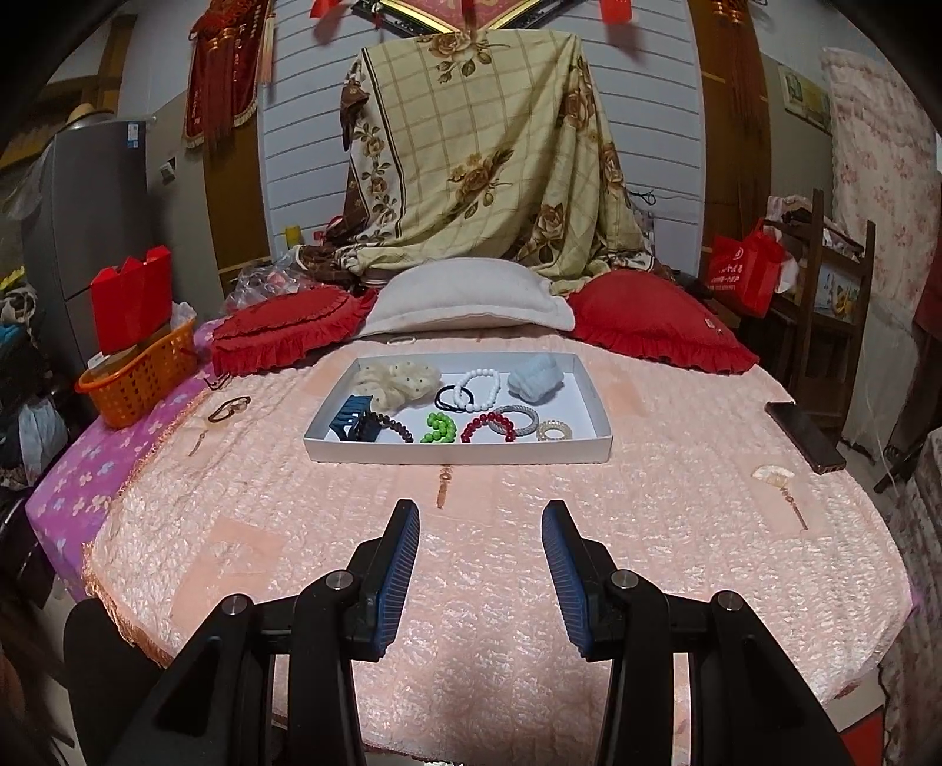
**Question:** For this photo, is the white tray at x=577, y=405 or the white pillow at x=453, y=293 closer to the camera?
**Answer:** The white tray, by the look of it.

**Question:** Please check if the pale blue scrunchie at x=534, y=379's width goes beyond 7 cm.
**Answer:** no

**Question:** How long does the pale blue scrunchie at x=534, y=379 measure from end to end, in cm? Round it.
**Answer:** Maybe 7 cm.

**Question:** Checking: how far is the white pillow at x=453, y=293 from the white tray at x=577, y=405, in cm? Round it.
**Answer:** Looks like 32 cm.

